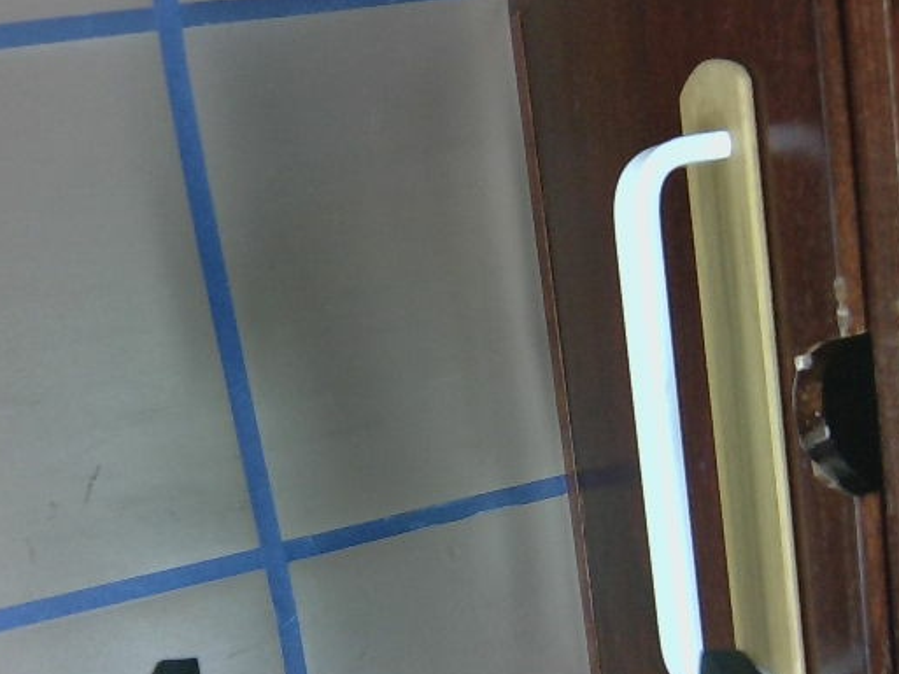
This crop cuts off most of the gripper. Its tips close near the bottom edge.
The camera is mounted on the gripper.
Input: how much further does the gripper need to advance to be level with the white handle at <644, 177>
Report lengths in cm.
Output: about 7.2 cm
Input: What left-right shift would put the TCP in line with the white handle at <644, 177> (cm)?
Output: right 5.8 cm
